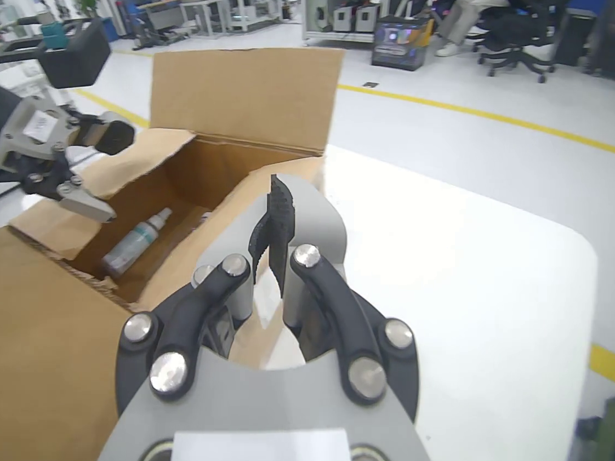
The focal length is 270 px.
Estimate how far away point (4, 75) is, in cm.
167.3
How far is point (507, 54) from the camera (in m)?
2.23
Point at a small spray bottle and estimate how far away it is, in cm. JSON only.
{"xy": [136, 242], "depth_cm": 37.1}
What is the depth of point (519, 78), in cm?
215.3
